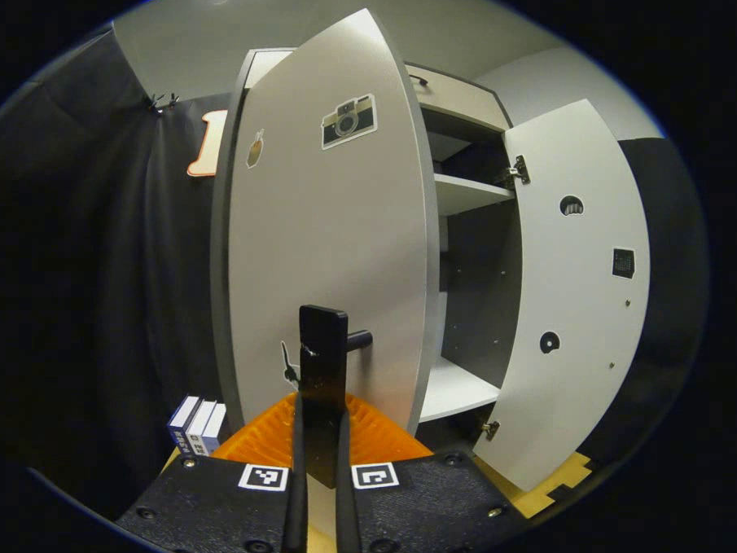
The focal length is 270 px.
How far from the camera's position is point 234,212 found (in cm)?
25.0

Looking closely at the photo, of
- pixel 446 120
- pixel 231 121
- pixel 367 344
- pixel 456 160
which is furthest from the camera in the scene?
pixel 456 160

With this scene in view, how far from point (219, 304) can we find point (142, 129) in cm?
84.1

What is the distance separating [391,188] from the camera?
0.128 metres

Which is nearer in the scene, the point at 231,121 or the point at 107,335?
the point at 231,121

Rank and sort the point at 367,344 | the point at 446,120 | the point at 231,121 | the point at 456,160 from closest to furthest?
the point at 367,344 < the point at 231,121 < the point at 446,120 < the point at 456,160

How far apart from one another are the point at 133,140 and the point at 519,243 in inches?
41.72

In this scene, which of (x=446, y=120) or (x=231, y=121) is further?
(x=446, y=120)

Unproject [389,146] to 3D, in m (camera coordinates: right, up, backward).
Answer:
(0.015, 0.080, -0.125)

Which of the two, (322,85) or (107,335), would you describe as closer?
(322,85)

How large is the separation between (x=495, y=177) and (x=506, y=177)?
36 mm

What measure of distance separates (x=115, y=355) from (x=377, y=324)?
0.758 m

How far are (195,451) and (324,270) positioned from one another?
0.561 meters

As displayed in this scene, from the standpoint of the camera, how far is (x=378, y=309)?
0.440ft

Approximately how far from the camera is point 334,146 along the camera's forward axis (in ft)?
0.496

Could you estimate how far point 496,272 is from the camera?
48.0cm

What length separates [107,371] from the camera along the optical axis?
0.373 m

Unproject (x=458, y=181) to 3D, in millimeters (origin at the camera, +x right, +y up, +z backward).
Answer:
(142, 162, -358)

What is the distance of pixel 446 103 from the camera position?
34.9cm

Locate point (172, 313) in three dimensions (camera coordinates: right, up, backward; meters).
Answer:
(-0.596, -0.132, -0.627)

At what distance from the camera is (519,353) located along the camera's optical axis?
394 mm

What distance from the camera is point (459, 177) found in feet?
1.791

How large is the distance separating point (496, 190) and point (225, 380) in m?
0.516
